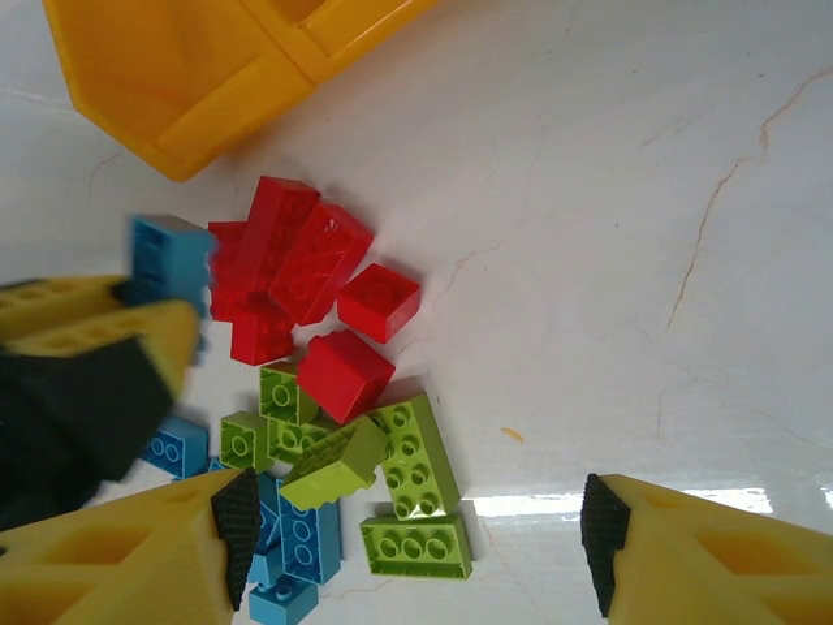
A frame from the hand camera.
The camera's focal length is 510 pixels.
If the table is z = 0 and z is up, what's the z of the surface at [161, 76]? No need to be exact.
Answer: 2 cm
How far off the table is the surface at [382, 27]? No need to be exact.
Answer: 3 cm
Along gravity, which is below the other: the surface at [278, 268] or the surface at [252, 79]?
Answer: the surface at [278, 268]
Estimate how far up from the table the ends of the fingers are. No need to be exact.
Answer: 17 cm
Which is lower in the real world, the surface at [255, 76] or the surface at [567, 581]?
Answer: the surface at [567, 581]
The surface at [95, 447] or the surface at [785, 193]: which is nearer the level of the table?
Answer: the surface at [785, 193]
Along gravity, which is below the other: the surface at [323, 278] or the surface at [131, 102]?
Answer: the surface at [323, 278]
